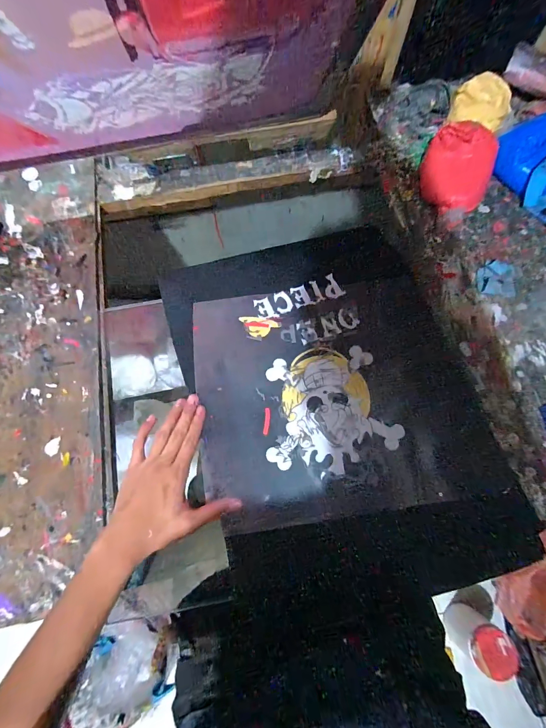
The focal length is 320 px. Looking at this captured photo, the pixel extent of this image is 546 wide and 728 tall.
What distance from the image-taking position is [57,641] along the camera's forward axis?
11.59 inches

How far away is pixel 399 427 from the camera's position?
1.353 ft

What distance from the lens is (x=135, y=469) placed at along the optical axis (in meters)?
0.38

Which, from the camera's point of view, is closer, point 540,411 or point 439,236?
point 540,411

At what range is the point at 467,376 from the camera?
44.1 centimetres

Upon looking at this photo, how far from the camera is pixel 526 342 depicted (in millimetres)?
448

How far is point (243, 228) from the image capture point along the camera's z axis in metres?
0.84

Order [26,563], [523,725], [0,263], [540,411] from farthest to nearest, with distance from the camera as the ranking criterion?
[523,725] → [0,263] → [540,411] → [26,563]

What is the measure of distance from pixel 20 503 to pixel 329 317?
46.9cm

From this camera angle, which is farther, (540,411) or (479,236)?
(479,236)

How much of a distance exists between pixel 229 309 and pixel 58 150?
29.4 cm

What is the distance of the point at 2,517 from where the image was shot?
39.2cm

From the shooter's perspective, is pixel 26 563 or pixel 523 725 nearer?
pixel 26 563

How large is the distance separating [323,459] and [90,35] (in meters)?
0.46

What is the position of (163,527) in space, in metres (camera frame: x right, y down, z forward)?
(-0.124, 0.184, 0.357)

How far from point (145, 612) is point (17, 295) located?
0.68m

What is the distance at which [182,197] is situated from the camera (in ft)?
1.79

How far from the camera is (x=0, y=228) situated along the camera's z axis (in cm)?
49.8

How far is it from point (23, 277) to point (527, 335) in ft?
2.46

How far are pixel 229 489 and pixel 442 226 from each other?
1.647ft

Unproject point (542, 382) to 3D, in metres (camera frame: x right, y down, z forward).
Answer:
(0.368, 0.025, 0.432)

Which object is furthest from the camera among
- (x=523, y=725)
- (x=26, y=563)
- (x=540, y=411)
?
(x=523, y=725)

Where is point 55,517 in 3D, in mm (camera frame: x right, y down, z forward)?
(-270, 191, 393)
